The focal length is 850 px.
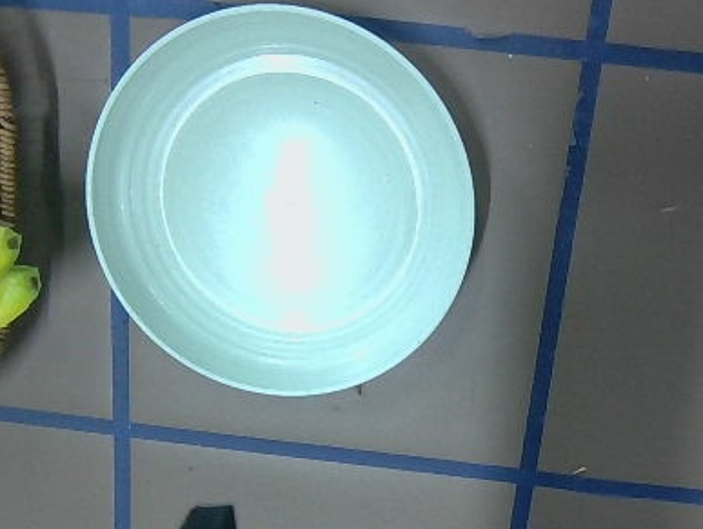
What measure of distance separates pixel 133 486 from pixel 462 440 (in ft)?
0.658

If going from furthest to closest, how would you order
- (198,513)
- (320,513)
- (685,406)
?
(320,513)
(685,406)
(198,513)

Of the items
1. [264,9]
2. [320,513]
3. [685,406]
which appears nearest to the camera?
[264,9]

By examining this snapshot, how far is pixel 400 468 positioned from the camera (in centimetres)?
48.9

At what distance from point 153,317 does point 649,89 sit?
0.922 feet

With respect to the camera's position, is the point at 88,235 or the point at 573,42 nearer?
the point at 573,42

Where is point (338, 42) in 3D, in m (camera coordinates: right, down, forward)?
(-0.006, -0.106, 0.417)

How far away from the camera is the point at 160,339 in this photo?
460 mm

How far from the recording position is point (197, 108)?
44.5 centimetres

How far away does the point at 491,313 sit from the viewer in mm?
457

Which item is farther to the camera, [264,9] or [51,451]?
[51,451]

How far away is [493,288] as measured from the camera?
453mm

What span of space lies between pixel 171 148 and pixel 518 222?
0.603ft

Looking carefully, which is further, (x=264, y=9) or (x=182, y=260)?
(x=182, y=260)

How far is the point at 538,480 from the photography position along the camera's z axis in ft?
1.569

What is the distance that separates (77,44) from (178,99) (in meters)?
0.062

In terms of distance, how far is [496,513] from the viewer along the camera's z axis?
0.487 metres

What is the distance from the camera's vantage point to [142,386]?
50.0 cm

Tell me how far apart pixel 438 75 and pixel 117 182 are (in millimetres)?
173

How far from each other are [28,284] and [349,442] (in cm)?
19.1

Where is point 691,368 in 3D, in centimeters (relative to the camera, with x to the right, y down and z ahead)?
(18.5, 5.6, 44.7)

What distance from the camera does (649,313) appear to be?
0.443 metres

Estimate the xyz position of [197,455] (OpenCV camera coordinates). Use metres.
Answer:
(-0.091, 0.113, 0.507)
